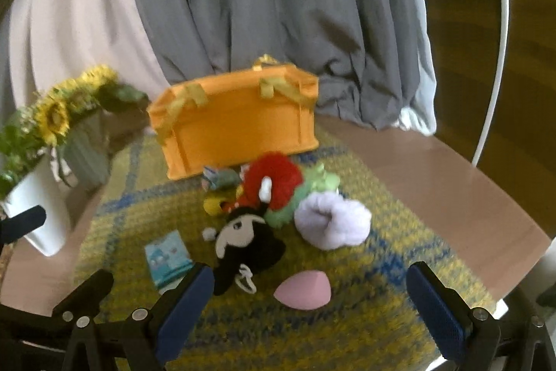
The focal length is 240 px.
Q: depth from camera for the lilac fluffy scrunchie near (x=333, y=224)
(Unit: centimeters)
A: Around 23.8 centimeters.
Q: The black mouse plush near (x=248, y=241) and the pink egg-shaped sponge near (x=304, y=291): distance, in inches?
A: Around 2.7 inches.
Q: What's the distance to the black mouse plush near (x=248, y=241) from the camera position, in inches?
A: Around 8.3 inches.
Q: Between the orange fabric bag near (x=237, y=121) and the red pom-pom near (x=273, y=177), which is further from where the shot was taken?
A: The orange fabric bag.
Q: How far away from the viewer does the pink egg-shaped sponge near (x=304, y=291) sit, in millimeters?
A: Around 202 millimeters.
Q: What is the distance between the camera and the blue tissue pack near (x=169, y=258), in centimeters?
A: Around 22.1 centimeters.
